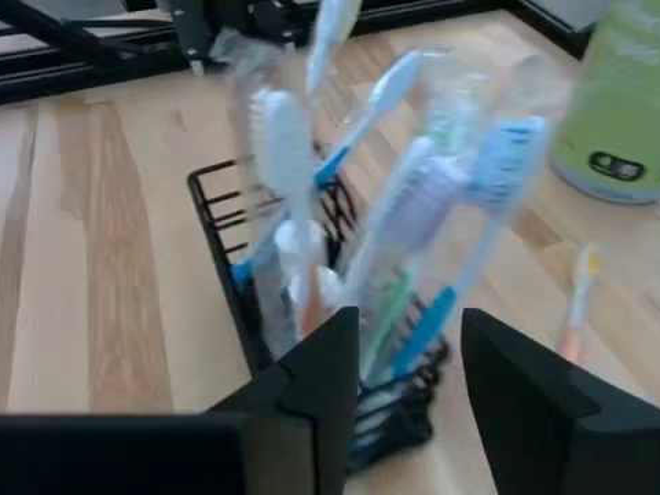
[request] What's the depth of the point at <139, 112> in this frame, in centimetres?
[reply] Approximately 47 cm.
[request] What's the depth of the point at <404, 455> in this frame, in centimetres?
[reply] Approximately 24 cm.
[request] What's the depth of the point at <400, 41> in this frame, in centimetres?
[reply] Approximately 54 cm.
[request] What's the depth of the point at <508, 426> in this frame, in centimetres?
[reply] Approximately 7 cm.
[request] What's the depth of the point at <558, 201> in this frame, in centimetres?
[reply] Approximately 36 cm.
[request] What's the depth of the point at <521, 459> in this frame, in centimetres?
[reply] Approximately 7 cm.
